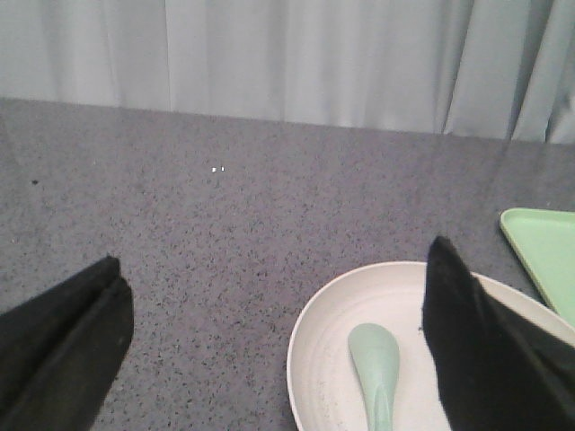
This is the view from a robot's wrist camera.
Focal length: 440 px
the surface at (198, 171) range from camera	57 cm
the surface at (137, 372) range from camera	31 cm
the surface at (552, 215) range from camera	51 cm
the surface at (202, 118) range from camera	72 cm
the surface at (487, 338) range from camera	8 cm
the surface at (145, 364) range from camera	32 cm
